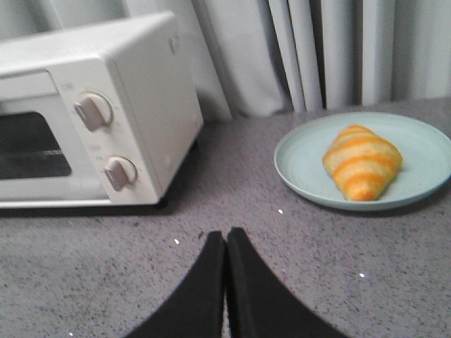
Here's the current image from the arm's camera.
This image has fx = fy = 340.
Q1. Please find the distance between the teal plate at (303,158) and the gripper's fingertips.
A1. 36.6 cm

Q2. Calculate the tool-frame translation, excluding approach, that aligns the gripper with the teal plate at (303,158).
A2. right 10.6 cm, down 8.9 cm

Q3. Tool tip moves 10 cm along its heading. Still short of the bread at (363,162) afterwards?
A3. yes

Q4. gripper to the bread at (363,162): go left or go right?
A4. right

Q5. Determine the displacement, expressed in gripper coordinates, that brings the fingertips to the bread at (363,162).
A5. right 14.7 cm, down 5.9 cm, forward 24.4 cm

